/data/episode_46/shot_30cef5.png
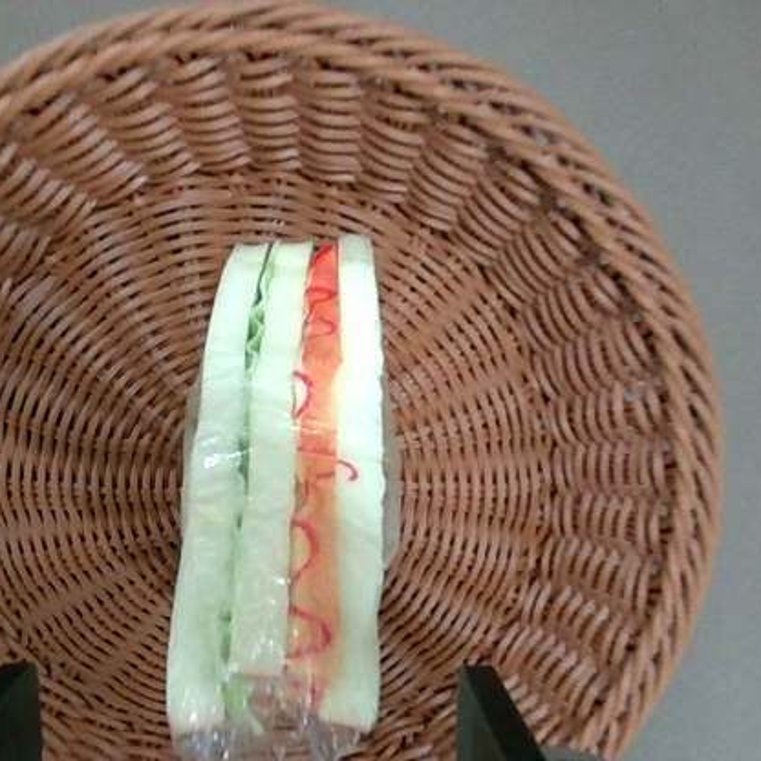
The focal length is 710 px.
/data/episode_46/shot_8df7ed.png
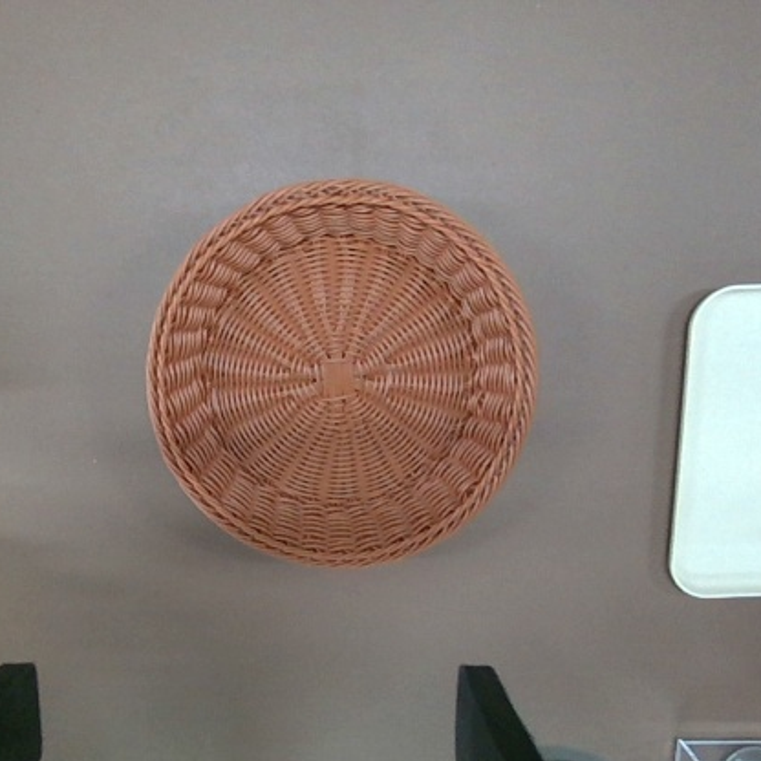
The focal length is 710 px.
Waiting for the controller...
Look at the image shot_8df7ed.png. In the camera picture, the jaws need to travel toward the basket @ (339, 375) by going up.
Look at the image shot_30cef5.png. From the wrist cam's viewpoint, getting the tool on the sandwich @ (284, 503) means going up.
